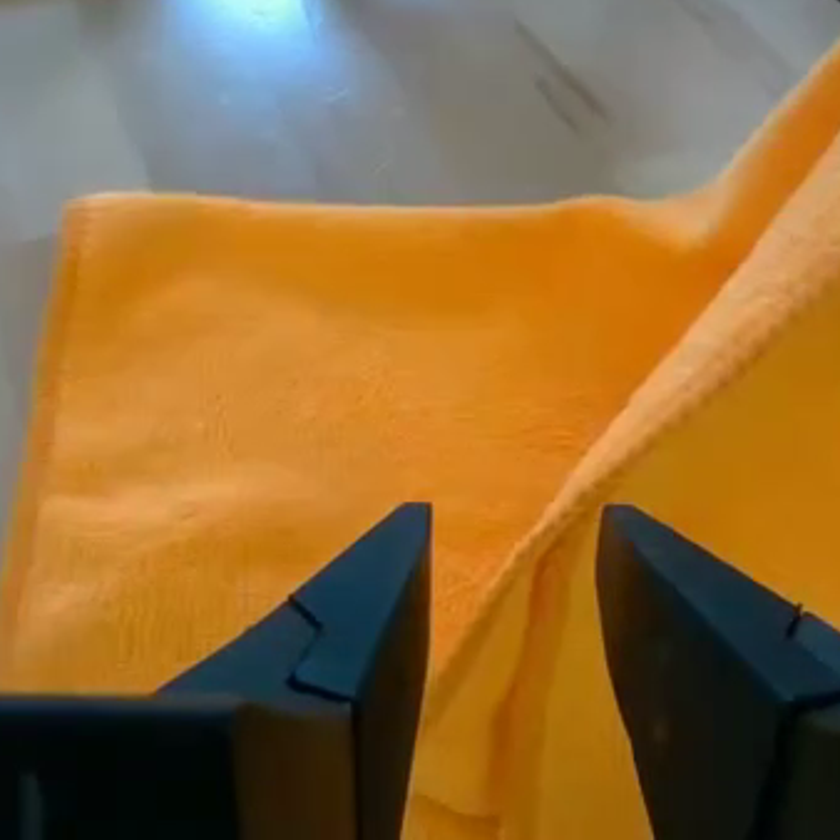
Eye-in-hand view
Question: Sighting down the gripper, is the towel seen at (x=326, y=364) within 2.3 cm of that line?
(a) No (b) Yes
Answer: (a)

